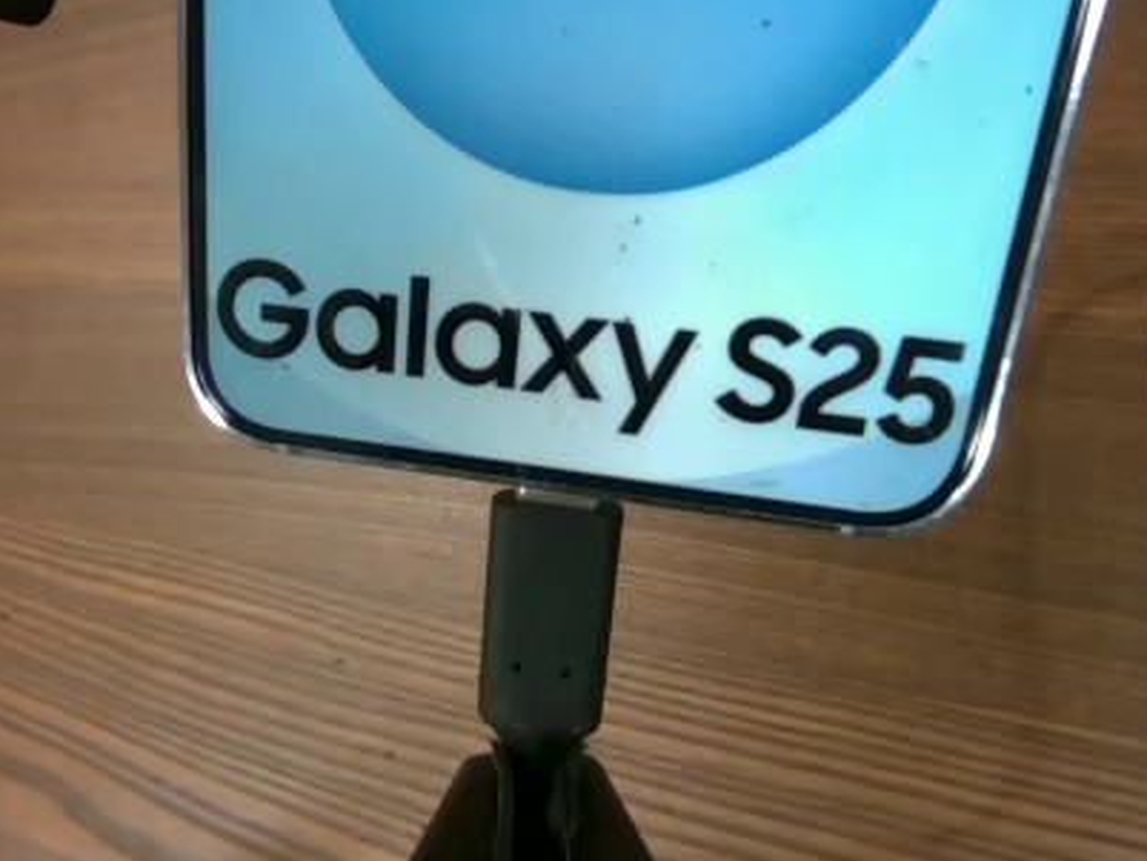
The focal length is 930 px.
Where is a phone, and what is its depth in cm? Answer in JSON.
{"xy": [622, 190], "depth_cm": 7.1}
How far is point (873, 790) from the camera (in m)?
0.30
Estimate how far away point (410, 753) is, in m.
0.36
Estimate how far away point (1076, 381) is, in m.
0.28
